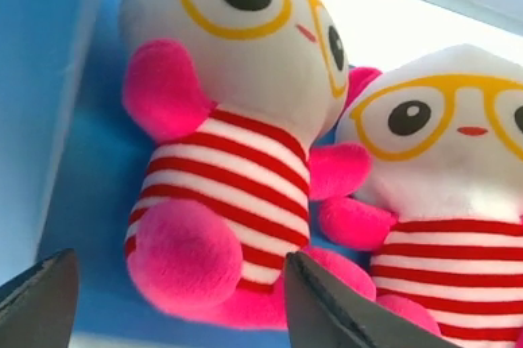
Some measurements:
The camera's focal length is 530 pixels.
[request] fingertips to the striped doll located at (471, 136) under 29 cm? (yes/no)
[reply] yes
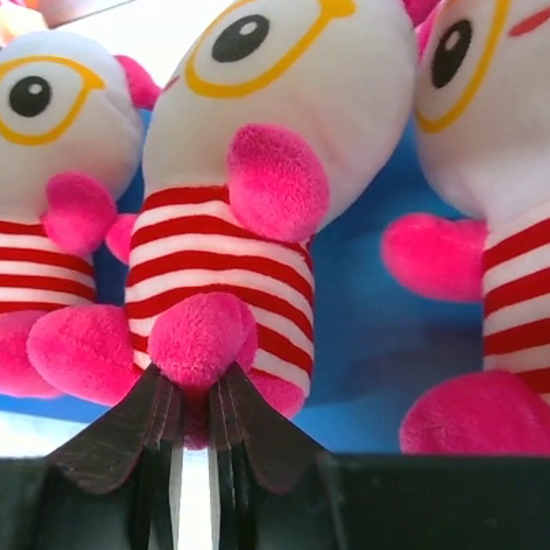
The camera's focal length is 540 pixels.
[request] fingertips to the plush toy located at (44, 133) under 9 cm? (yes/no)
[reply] no
